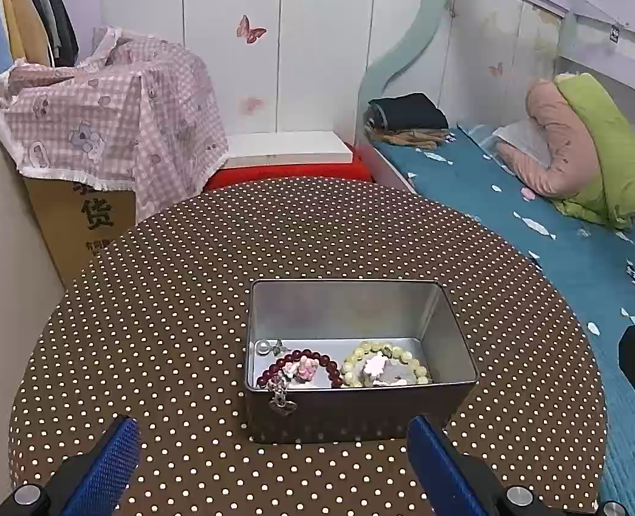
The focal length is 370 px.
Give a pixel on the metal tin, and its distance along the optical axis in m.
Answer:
(360, 425), 0.225 m

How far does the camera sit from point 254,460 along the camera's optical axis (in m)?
0.22

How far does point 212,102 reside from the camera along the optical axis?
139.9cm

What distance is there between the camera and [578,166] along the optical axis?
1169 millimetres

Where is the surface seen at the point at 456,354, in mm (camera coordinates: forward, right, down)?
(244, 98, 63)

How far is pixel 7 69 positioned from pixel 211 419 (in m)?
1.21

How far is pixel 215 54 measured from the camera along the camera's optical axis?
1425 millimetres

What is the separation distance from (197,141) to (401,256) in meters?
1.10

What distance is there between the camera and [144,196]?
89.8cm

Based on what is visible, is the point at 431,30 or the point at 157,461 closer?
the point at 157,461

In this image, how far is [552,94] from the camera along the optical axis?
4.154 feet

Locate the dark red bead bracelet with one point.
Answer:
[305,364]

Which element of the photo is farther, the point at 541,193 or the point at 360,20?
the point at 360,20

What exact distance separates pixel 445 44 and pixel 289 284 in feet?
5.88

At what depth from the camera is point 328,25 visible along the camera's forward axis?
1442 mm

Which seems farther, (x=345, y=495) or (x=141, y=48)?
(x=141, y=48)

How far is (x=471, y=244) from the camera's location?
45.7 cm

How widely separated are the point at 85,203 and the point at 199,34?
91.0 cm

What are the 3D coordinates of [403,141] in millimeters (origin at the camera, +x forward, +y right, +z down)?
(1527, 368, -500)
